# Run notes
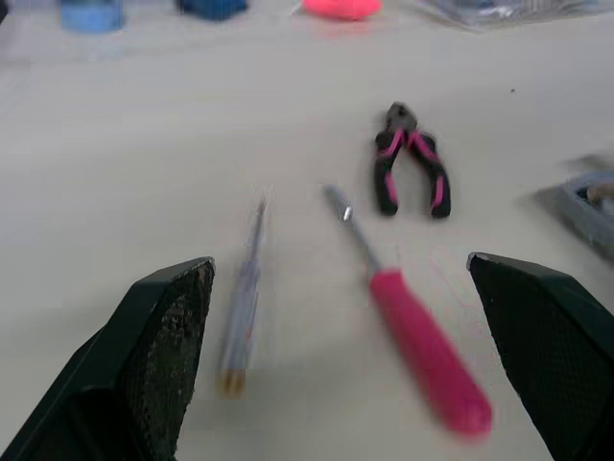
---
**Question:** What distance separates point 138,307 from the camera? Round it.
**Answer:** 7 centimetres

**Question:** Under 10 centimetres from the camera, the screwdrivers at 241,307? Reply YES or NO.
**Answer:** NO

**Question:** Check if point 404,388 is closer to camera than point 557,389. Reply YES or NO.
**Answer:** NO

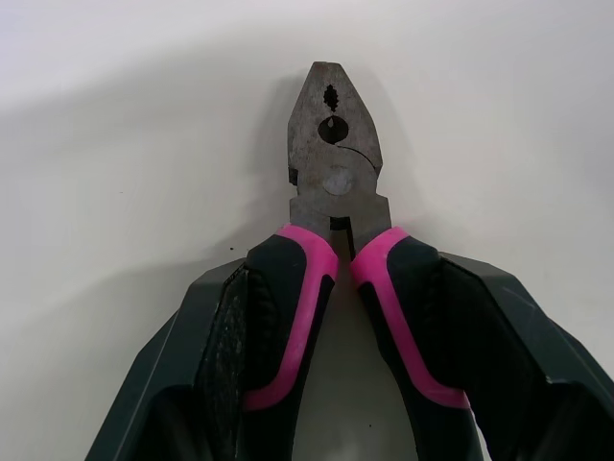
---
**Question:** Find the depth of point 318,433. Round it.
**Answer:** 9 centimetres

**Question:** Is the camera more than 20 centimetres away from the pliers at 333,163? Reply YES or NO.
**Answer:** NO

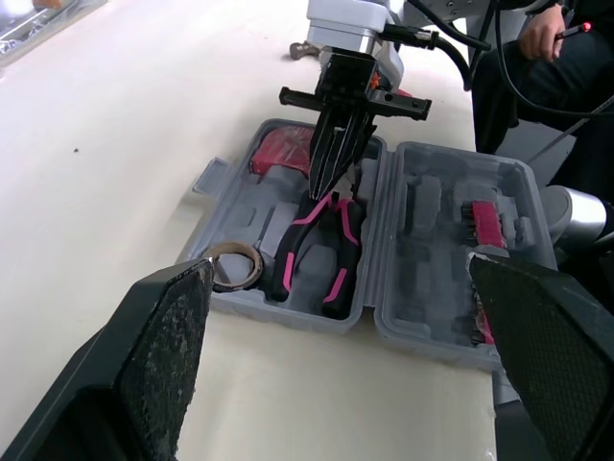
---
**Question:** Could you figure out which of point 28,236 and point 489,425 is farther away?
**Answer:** point 28,236

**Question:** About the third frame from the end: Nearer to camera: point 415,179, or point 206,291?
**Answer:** point 206,291

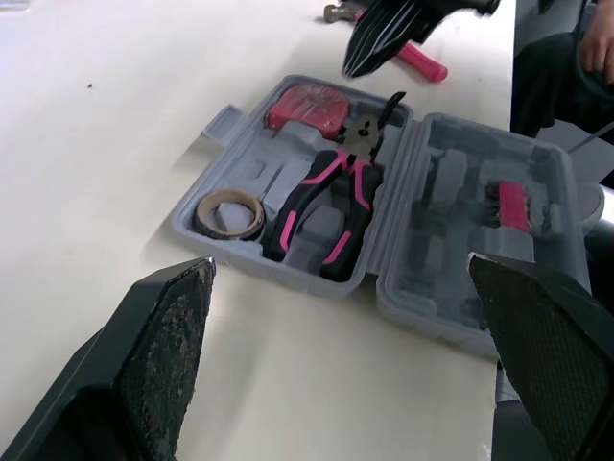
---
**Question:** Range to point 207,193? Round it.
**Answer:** 25 centimetres

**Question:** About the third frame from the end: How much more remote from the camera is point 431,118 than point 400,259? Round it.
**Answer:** 4 centimetres

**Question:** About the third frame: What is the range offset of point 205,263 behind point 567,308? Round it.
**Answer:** 3 centimetres

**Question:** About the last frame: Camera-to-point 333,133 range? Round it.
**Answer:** 30 centimetres

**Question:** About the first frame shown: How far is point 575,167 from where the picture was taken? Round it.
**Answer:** 30 centimetres

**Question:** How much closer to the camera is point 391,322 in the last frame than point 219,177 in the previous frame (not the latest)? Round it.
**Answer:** 9 centimetres

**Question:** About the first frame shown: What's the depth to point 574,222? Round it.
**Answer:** 25 centimetres

